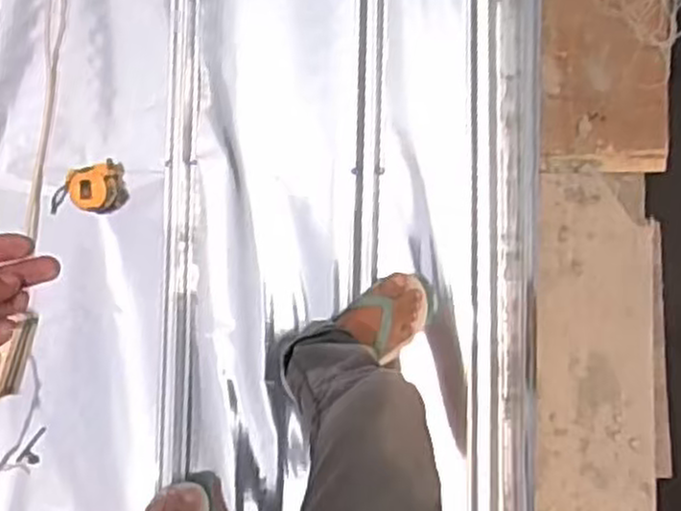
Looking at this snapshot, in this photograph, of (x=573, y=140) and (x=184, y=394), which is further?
(x=184, y=394)

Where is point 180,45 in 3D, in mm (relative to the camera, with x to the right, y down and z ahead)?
(-277, -365, 1283)

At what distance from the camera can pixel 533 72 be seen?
44.57 inches

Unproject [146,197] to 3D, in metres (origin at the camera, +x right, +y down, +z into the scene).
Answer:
(-0.352, -0.106, 1.342)

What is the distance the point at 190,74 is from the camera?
1285 mm

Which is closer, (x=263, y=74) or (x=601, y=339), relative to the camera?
(x=601, y=339)

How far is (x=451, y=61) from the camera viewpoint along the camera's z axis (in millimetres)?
1262

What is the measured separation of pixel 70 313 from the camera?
1.364 m

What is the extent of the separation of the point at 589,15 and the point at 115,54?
0.807m

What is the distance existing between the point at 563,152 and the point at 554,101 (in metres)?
0.077

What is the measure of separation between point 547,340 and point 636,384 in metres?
0.147

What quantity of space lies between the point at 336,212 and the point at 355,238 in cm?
6.5

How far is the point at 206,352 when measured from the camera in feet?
4.279

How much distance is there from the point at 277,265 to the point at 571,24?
0.582 m

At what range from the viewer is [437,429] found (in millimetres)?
1215

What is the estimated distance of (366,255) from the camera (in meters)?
1.225

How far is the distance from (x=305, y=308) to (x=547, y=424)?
0.392 meters

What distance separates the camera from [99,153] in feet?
4.362

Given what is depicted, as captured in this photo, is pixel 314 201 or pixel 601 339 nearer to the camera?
pixel 601 339

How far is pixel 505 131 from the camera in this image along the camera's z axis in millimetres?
1186

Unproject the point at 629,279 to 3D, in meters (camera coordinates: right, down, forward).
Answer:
(0.420, 0.034, 1.136)
